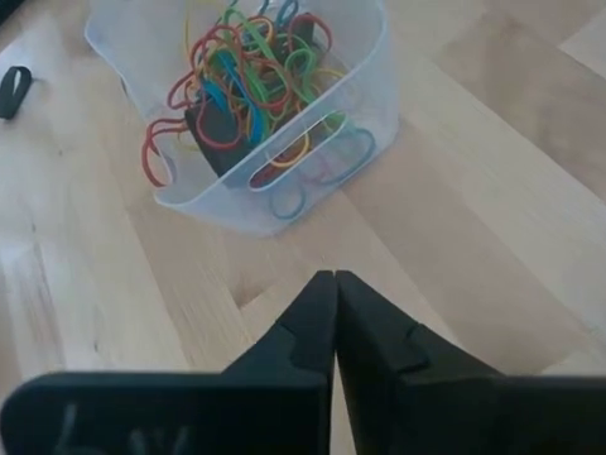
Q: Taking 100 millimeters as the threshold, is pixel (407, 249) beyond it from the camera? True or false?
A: true
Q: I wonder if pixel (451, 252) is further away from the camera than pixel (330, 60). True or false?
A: false
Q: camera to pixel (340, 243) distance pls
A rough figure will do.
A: roughly 240 millimeters
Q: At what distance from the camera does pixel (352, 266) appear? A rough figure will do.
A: roughly 232 millimeters
